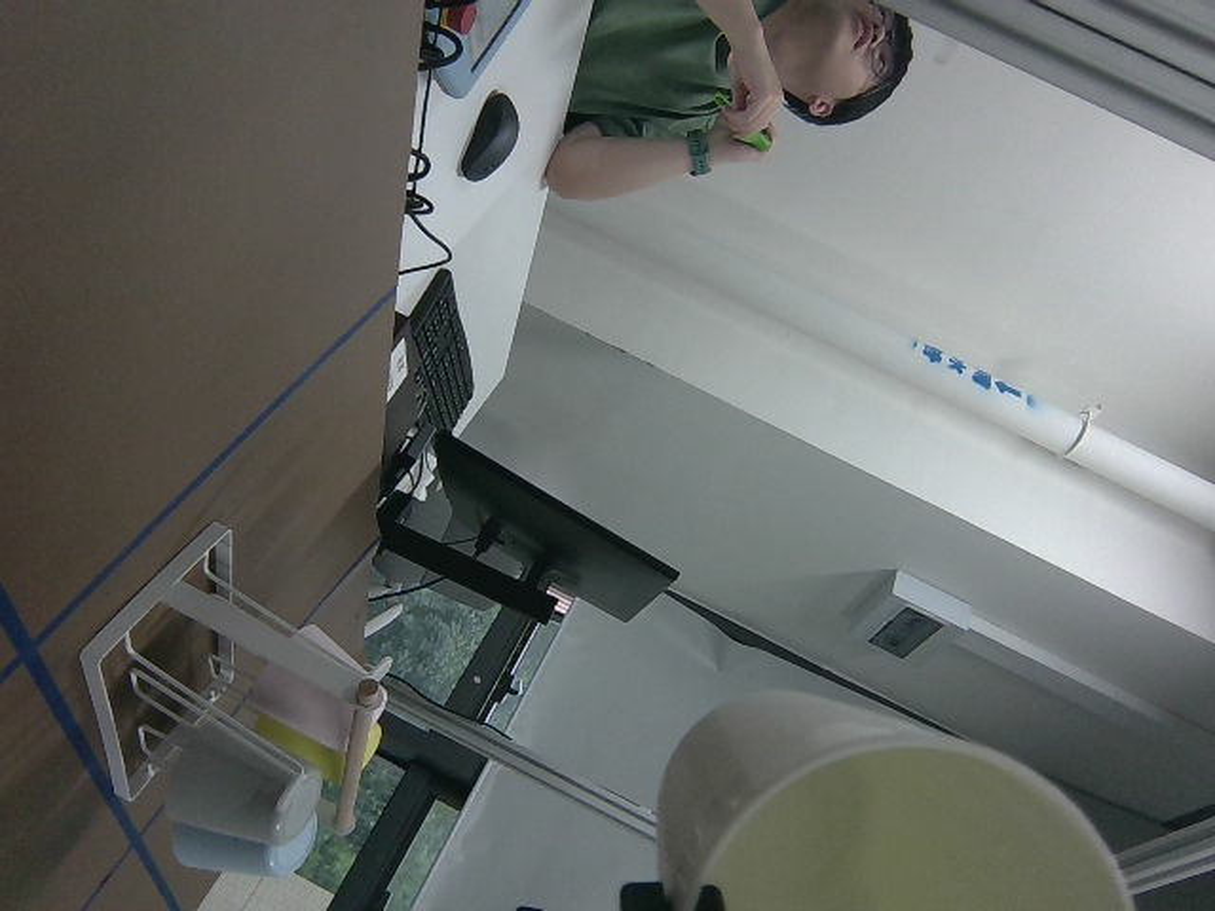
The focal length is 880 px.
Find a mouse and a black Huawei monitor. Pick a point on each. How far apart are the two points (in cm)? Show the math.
Mouse: at (496, 131), depth ≈ 104.3 cm
Black Huawei monitor: at (566, 551), depth ≈ 111.2 cm
Gap across the image ≈ 51.0 cm
Depth gap = 111.2 - 104.3 = 6.9 cm
Straight-line distance = √(gap across the image² + depth gap²) = √(51.0² + 6.9²) = 51.5 cm
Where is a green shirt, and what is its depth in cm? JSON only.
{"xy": [652, 67], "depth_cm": 136.0}
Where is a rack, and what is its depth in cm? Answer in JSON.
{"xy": [183, 596], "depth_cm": 60.2}
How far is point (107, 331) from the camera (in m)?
0.44
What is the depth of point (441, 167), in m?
1.01
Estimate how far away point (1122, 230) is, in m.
2.36
